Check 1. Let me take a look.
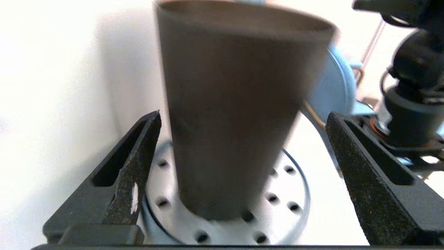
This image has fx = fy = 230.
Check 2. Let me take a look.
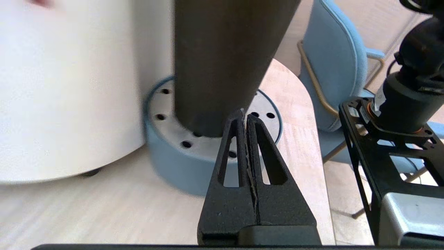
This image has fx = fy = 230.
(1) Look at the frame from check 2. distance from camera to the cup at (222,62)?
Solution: 129 millimeters
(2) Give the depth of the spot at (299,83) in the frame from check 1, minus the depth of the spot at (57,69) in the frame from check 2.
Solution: -31 millimeters
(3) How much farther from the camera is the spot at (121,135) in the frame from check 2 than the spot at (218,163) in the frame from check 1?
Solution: 66 millimeters
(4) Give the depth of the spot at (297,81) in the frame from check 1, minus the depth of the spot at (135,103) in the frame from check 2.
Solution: -88 millimeters
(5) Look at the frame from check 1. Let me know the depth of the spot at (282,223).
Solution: 154 millimeters
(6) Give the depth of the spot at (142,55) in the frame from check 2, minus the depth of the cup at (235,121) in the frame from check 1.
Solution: 67 millimeters
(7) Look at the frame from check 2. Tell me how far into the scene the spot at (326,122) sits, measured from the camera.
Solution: 700 millimeters
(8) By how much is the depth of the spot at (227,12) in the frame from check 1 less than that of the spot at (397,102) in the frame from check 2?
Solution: 210 millimeters
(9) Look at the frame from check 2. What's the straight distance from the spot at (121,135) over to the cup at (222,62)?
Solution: 109 millimeters
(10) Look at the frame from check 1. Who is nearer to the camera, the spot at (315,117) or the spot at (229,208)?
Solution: the spot at (229,208)
